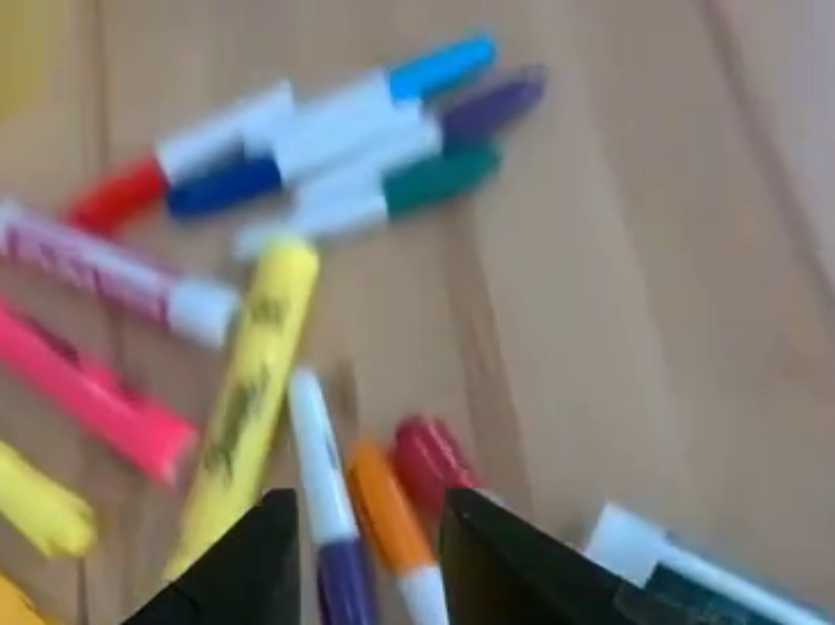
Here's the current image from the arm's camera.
Q: Sideways adjustment for the blue cap @ (436, 71)?
A: 3.0 centimeters right
Q: Up or down, in the image from the gripper's camera, to point the fingers at the blue cap @ (436, 71)?
A: up
Q: The yellow-capped marker @ (39, 507) - right of the hand or not? (yes/no)
A: no
Q: find the forward offset of the yellow-capped marker @ (39, 507) from the fingertips along the gripper's axis
A: 8.9 centimeters
Q: I want to know how far the blue cap @ (436, 71) is from the camera.
A: 23.9 centimeters
